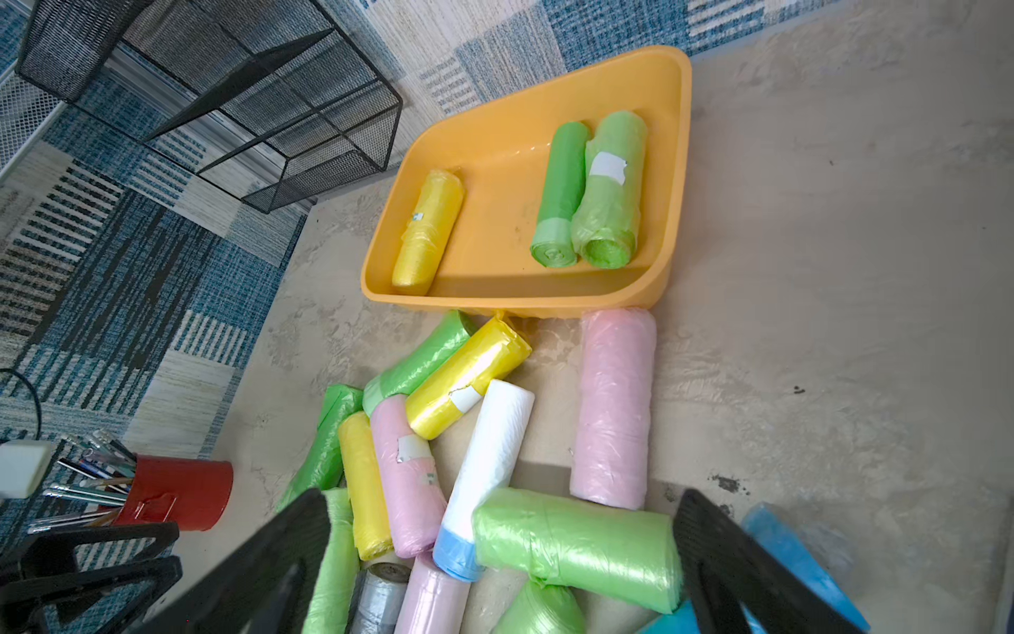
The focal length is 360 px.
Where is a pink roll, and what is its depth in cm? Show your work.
Pixel: (618, 333)
Edges: (580, 405), (649, 410)
Apparent size = √((649 - 580)² + (410 - 405)²) = 69 px
Physical size ≈ 5.0 cm
Distance = focal length × physical size / apparent size = 360 × 5.0 / 69 = 26.1 cm
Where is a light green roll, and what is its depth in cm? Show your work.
Pixel: (554, 254)
Edges: (552, 267), (567, 123)
Apparent size = √((567 - 552)² + (267 - 123)²) = 145 px
Physical size ≈ 15.0 cm
Distance = focal length × physical size / apparent size = 360 × 15.0 / 145 = 37.2 cm
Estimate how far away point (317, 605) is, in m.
0.327
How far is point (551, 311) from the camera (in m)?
0.299
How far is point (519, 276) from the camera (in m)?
0.399
